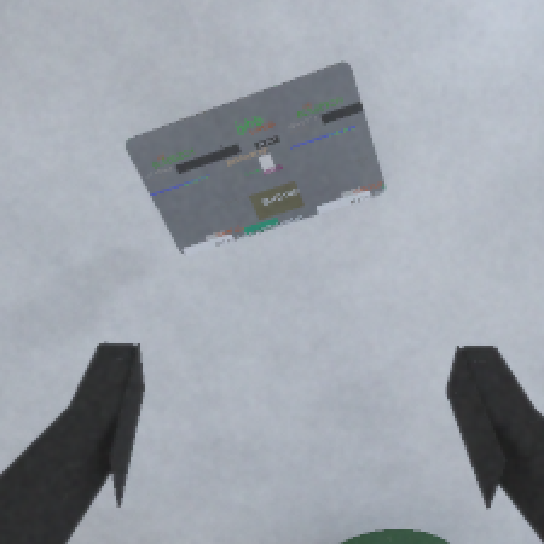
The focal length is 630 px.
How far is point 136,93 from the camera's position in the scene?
0.715ft

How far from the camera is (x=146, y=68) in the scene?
0.213 m

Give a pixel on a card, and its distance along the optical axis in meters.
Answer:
(259,160), 0.233 meters

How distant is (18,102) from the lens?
21.9cm

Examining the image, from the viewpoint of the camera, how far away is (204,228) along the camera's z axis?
249mm

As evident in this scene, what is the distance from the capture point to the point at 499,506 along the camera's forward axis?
359mm

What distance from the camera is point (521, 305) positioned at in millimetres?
275
